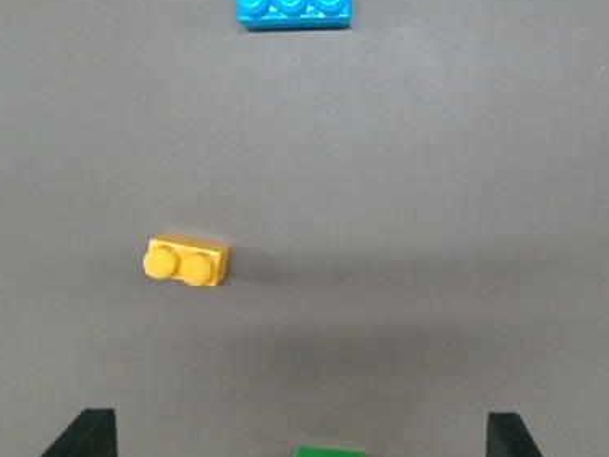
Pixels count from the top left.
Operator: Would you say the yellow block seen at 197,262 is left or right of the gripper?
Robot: left
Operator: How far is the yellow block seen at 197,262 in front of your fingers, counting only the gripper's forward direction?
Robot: approximately 14.2 in
